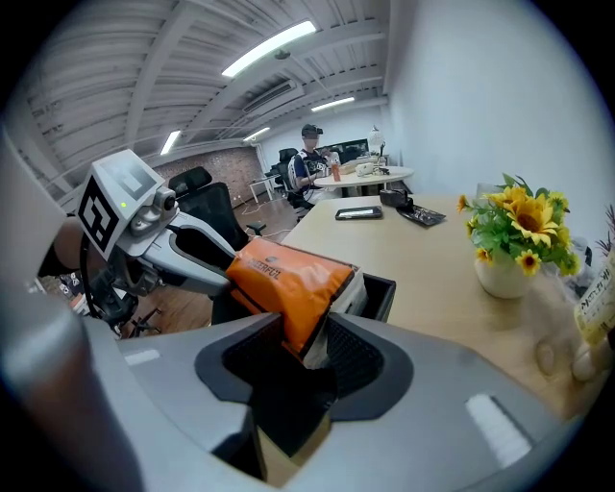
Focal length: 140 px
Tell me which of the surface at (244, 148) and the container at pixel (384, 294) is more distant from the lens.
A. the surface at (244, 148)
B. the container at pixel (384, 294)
A
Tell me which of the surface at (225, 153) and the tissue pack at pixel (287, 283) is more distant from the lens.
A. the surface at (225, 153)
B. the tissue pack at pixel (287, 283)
A
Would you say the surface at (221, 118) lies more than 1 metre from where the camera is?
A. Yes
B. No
A
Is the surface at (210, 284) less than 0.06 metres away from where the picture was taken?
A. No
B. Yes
A
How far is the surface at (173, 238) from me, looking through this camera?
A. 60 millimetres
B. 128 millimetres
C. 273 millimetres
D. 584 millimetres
B
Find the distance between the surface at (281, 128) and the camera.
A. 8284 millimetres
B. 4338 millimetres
B
